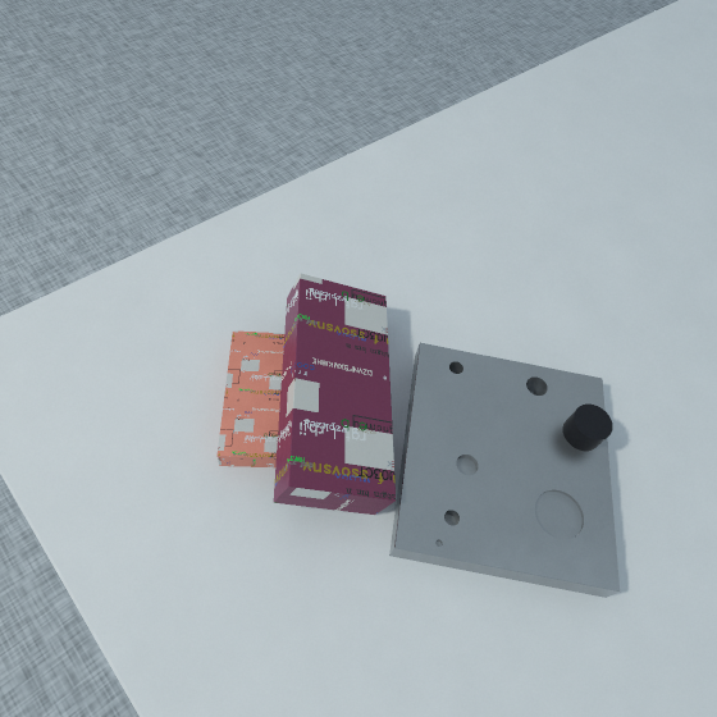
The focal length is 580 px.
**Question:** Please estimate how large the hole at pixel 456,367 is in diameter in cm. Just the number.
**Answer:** 1.2

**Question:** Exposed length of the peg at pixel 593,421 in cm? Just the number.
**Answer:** 2.1

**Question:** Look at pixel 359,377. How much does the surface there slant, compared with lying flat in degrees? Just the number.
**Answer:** 17

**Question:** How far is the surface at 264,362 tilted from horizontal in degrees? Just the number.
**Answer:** 0

